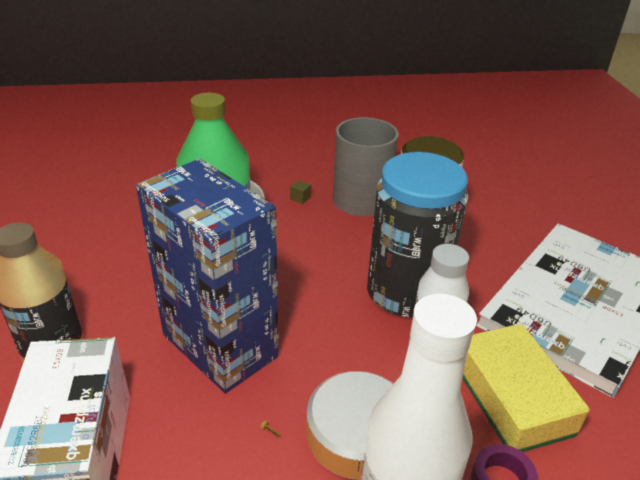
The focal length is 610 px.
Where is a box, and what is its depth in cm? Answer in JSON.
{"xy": [213, 269], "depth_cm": 45.1}
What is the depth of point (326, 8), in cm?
102.0
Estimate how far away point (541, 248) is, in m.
0.691
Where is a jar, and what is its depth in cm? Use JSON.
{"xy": [412, 225], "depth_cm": 54.6}
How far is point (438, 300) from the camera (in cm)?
30.6
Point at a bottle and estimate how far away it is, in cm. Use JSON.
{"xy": [425, 400], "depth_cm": 31.6}
